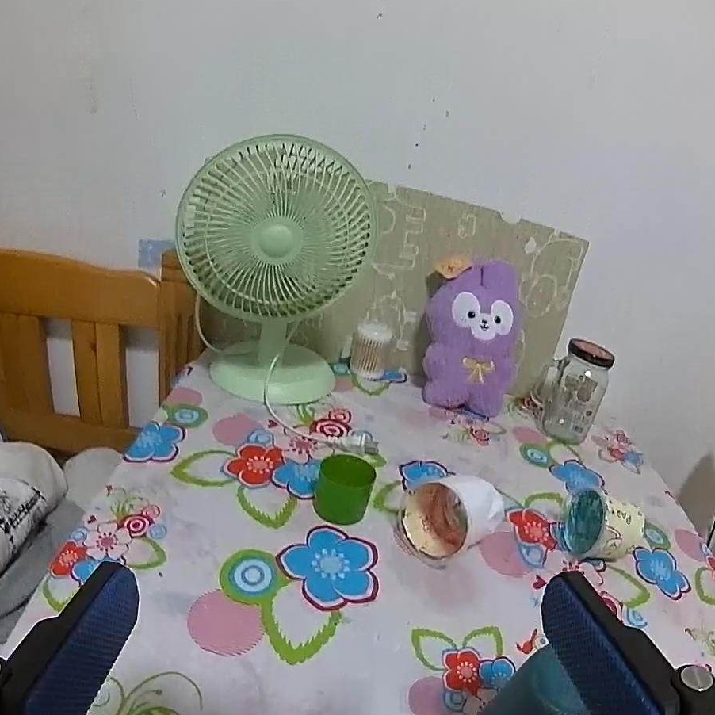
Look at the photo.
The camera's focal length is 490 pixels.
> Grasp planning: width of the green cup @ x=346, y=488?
Edge to edge, the green cup @ x=346, y=488 spans 0.049m.
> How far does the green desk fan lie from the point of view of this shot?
The range from the camera to the green desk fan is 0.495m.
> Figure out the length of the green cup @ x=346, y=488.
The length of the green cup @ x=346, y=488 is about 0.069m.
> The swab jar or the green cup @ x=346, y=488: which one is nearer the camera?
In the depth comparison of the swab jar and the green cup @ x=346, y=488, the closer one is the green cup.
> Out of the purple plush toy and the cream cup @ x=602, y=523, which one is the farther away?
Of the purple plush toy and the cream cup @ x=602, y=523, the one with the larger depth is the purple plush toy.
